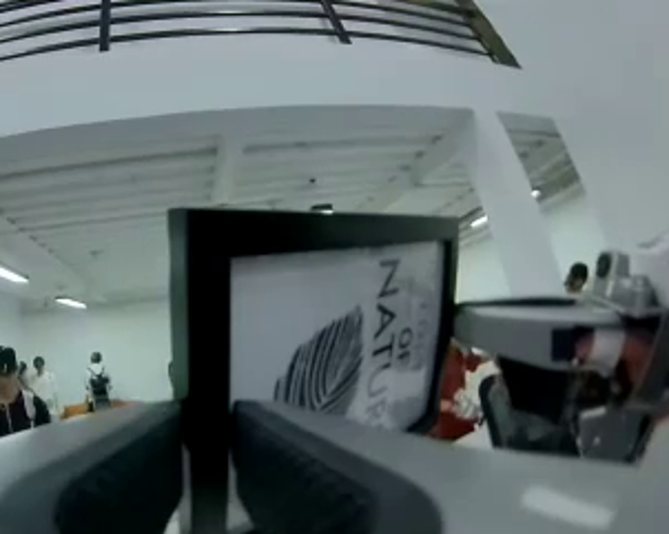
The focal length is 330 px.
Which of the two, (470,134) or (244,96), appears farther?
(470,134)

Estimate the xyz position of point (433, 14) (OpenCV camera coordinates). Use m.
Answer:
(1.027, -2.140, 2.637)

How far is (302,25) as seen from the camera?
1.97 m

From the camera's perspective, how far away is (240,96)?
140.0cm

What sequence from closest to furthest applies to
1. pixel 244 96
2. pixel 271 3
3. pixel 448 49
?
pixel 244 96 → pixel 271 3 → pixel 448 49

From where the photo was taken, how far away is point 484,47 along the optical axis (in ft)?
8.96

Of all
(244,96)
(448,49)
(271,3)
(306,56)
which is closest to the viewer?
(244,96)

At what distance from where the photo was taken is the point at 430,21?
100.68 inches

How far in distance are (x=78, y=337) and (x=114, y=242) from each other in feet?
9.02

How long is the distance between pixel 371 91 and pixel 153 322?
4.96 metres

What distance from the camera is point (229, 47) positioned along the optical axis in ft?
4.75

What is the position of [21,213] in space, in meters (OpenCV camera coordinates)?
(-2.422, -0.394, 1.834)

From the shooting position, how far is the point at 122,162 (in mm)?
1768

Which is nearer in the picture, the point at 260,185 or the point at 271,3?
the point at 271,3

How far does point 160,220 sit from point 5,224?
1441 mm

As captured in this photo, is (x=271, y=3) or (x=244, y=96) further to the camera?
(x=271, y=3)

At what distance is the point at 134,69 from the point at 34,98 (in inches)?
19.84

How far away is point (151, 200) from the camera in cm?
242.6

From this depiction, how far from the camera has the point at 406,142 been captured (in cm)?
282.4

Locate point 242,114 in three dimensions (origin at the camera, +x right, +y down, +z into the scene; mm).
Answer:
(-392, -716, 1429)

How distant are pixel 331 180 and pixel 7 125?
265.5 centimetres

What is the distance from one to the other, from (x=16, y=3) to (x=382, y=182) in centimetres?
360.1

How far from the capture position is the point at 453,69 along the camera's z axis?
2107 millimetres
